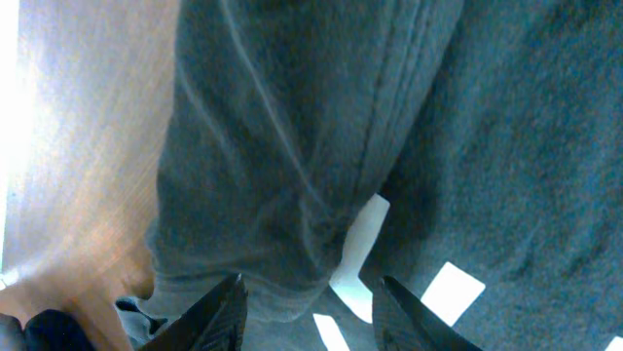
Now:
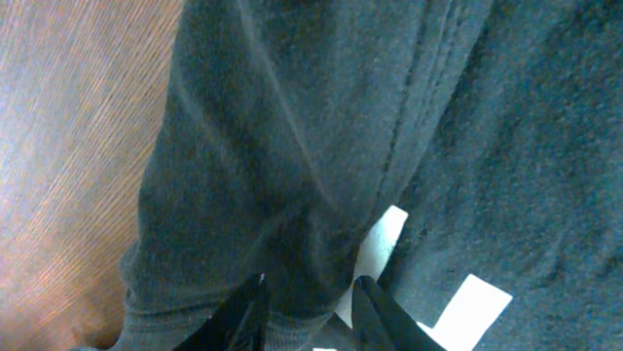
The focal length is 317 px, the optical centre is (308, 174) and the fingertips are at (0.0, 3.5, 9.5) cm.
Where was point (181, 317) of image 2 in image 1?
[197, 281]
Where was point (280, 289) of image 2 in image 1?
[278, 263]
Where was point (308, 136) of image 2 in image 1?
[287, 133]
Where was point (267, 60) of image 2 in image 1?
[248, 62]
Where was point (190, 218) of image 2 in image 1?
[199, 199]
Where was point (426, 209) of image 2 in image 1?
[406, 200]
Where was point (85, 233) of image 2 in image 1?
[122, 201]
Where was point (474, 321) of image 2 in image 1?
[452, 304]
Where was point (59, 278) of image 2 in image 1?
[107, 238]
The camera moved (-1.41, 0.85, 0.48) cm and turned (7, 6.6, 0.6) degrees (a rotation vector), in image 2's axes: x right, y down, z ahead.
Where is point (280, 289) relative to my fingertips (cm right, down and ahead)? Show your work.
In image 1: (278, 263)
Lens distortion: small
Without the rotation = (278, 263) rotated by (-7, -6.6, -0.6) degrees = (240, 309)
Disparity in x = 240 - 280 = -40 px
Pixels from centre = 240 - 308 = -68 px
Depth = (focal length * move right - pixels from centre * move ahead) / disparity = (317 * (-1.41) - (-68) * 0.48) / (-40) = (-446.97 - (-32.64)) / (-40) = -414.33 / (-40) = 10.4 cm
Right of the camera = (x - centre x) * depth / focal length = (280 - 308) * 10.4 / 317 = -0.9 cm
Down from the camera = (y - centre y) * depth / focal length = (289 - 174) * 10.4 / 317 = 3.8 cm
From the fingertips = (right, down, depth) - fingertips = (-0.9, 3.8, 10.4) - (0.0, 3.5, 9.5) = (-0.9, 0.3, 0.9) cm
Between the fingers? maybe
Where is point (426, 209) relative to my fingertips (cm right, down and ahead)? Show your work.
In image 1: (406, 200)
Lens distortion: small
Without the rotation = (406, 200) rotated by (-7, -6.6, -0.6) degrees = (369, 237)
Disparity in x = 369 - 426 = -57 px
Pixels from centre = 369 - 308 = 61 px
Depth = (focal length * move right - pixels from centre * move ahead) / disparity = (317 * (-1.41) - 61 * 0.48) / (-57) = (-446.97 - 29.28) / (-57) = -476.25 / (-57) = 8.4 cm
Right of the camera = (x - centre x) * depth / focal length = (426 - 308) * 8.4 / 317 = 3.1 cm
Down from the camera = (y - centre y) * depth / focal length = (209 - 174) * 8.4 / 317 = 0.9 cm
From the fingertips = (right, down, depth) - fingertips = (3.1, 0.9, 8.4) - (0.0, 3.5, 9.5) = (3.1, -2.6, -1.1) cm
Between the fingers? no
